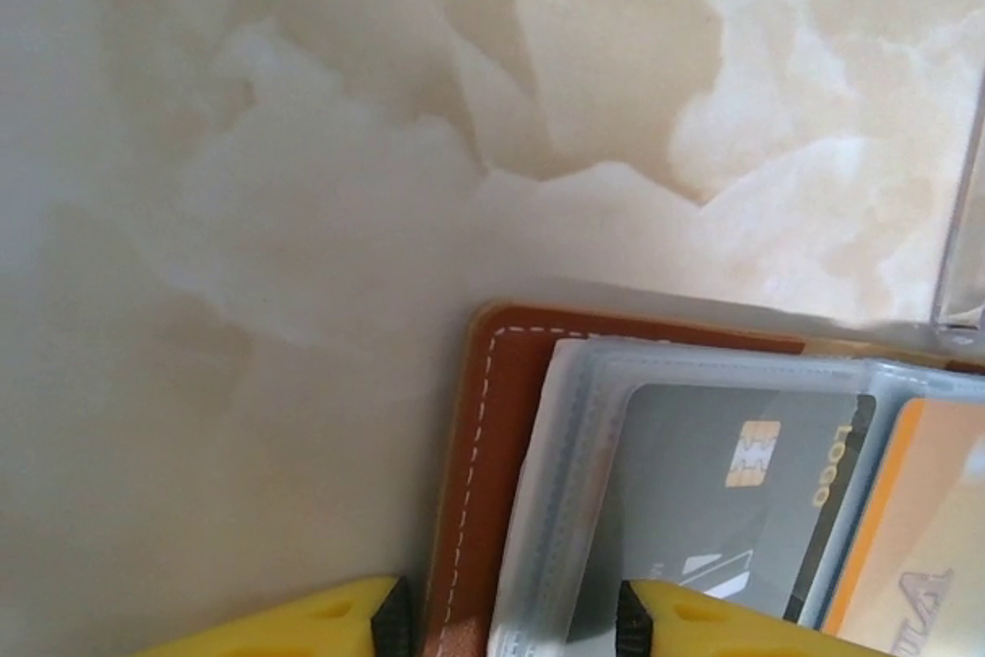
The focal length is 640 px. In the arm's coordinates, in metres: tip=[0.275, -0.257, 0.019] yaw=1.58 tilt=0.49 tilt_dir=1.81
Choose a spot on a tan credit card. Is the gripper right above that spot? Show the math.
Tan credit card: pixel (948, 527)
Spot straight below the gripper: (515, 608)
Gap right in the image ≈ 0.097 m
Gap up in the image ≈ -0.010 m (as if seen from straight overhead; perspective puts the point's pixel above the landing spot)
Image right, in the arm's axes = (cos(yaw), sin(yaw)) = (cos(1.58), sin(1.58)) = (-0.009, 1.000)
Image up, in the arm's axes = (-sin(yaw), cos(yaw)) = (-1.000, -0.009)
Move = gap right * image right + gap up * image up = 0.097 * (-0.009, 1.000) + (-0.010) * (-1.000, -0.009) = (0.009, 0.097) m
Target = tip + move = (0.275, -0.257) + (0.009, 0.097) = (0.284, -0.160) m
Length of the move = sqrt(0.009^2 + 0.097^2) = 0.097 m
Lined up (within 0.02 m)? 0.097 >= 0.02, so no
